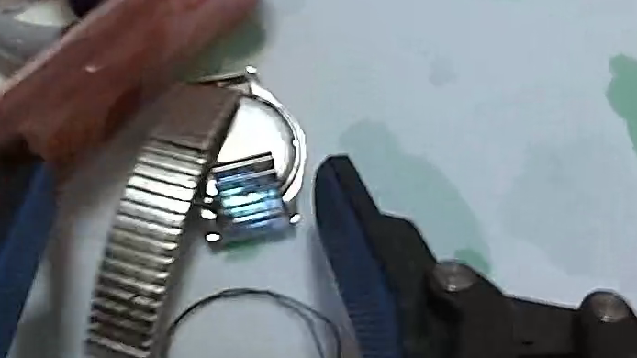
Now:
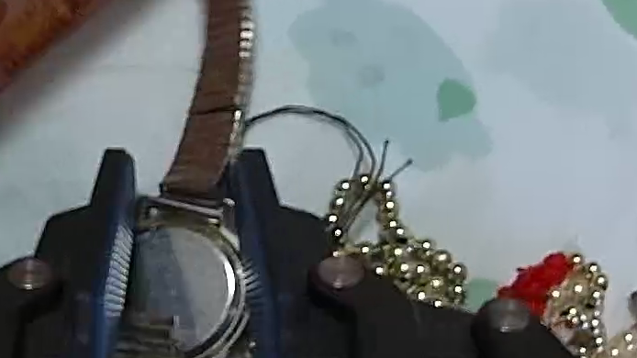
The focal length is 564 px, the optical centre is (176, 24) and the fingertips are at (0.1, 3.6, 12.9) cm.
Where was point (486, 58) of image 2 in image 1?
[505, 216]
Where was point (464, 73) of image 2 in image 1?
[482, 237]
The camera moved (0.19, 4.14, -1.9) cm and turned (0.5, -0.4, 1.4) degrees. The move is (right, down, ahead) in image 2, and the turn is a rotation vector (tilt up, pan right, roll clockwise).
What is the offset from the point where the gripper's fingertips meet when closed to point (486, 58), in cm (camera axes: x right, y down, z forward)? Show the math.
In image 1: (505, 216)
Lens distortion: too large to triangulate
Depth ≈ 14.5 cm
Right of the camera ≈ 8.9 cm
Down from the camera ≈ 1.0 cm
From the fingertips = (right, down, depth) - fingertips = (8.9, 1.0, 14.5) - (0.1, 3.6, 12.9) = (8.8, -2.6, 1.6) cm
Between the fingers? no
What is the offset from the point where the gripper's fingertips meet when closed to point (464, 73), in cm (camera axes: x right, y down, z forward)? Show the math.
In image 1: (482, 237)
Lens distortion: too large to triangulate
Depth ≈ 14.3 cm
Right of the camera ≈ 8.1 cm
Down from the camera ≈ 1.4 cm
From the fingertips = (right, down, depth) - fingertips = (8.1, 1.4, 14.3) - (0.1, 3.6, 12.9) = (8.0, -2.2, 1.4) cm
Between the fingers? no
